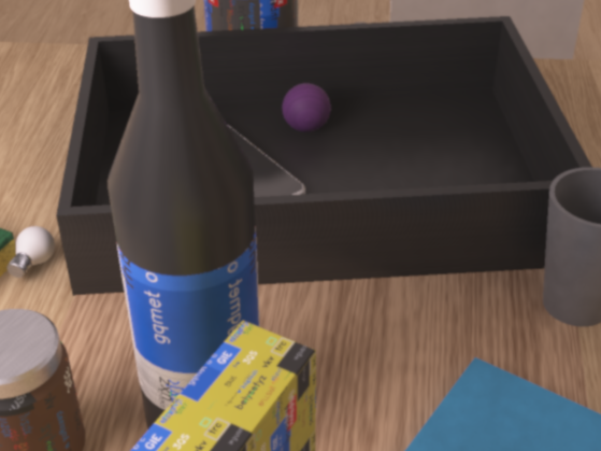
How far is the bulb at column 31, row 250 from me, looking through this camera? Tell me briefly.
Somewhere near 28.1 inches.
How far away does the cup at column 589, row 248 sit from the point where this was shot? Answer in a sentence.
It's 24.7 inches away.
Which is closer to the camera if you compare the bottle at column 180, row 203 and the tile at column 512, row 440? Answer in a sentence.
The bottle sits closer.
Can you tell how far the point at column 109, row 97 is from the camera? Answer in a sentence.
I'd estimate 35.1 inches.
Tell me whether the point at column 13, row 264 is closer to the camera than the point at column 506, row 89. True or false?
true
Would you say the point at column 26, row 46 sits under 88 inches away from the camera? True or false?
true
i need the depth for the point at column 186, row 184
Answer in a sentence.
It's 18.5 inches away.
I'd like to know which is nearer the camera: the point at column 229, row 372 or the point at column 96, row 446. Answer in a sentence.
The point at column 229, row 372 is nearer the lens.
